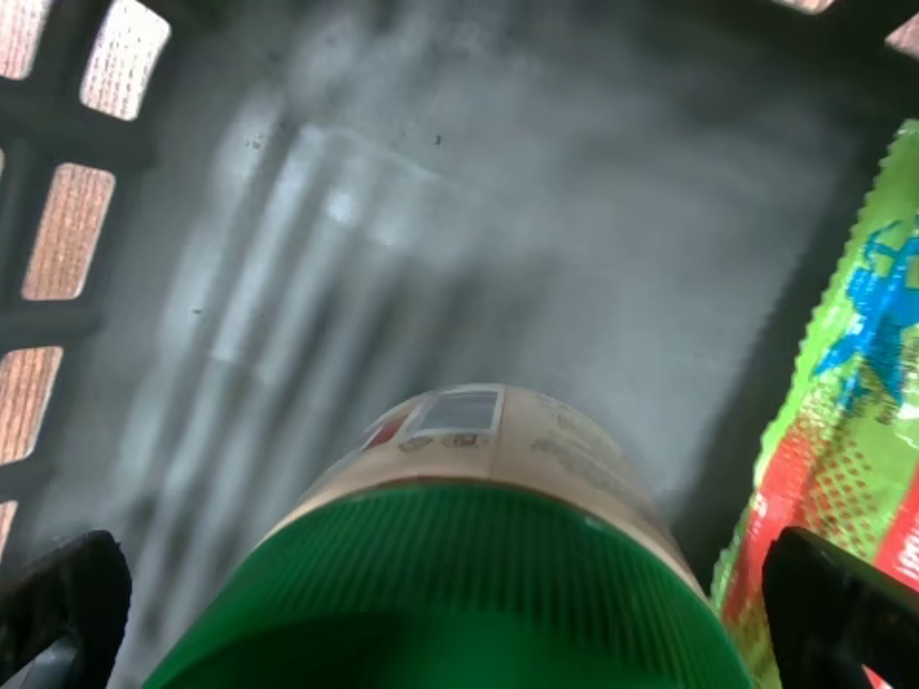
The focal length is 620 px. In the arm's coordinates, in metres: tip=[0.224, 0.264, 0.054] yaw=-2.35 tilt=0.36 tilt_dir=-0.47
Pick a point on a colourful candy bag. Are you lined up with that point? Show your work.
Colourful candy bag: at (910, 462)
Where the gripper would land: (465, 484)
Gap right in the picture ≈ 0.074 m
Gap up in the picture ≈ 0.016 m
Picture right, in the arm's axes = (cos(yaw), sin(yaw)) = (cos(-2.35), sin(-2.35)) = (-0.703, -0.711)
Picture up, in the arm's axes = (-sin(yaw), cos(yaw)) = (0.711, -0.703)
Move = gap right * picture right + gap up * picture up = 0.074 * (-0.703, -0.711) + 0.016 * (0.711, -0.703) = (-0.041, -0.064) m
Target = tip + move = (0.224, 0.264) + (-0.041, -0.064) = (0.183, 0.200) m
Length of the move = sqrt((-0.041)^2 + (-0.064)^2) = 0.076 m
Lined up (within 0.02 m)? 0.076 >= 0.02, so no
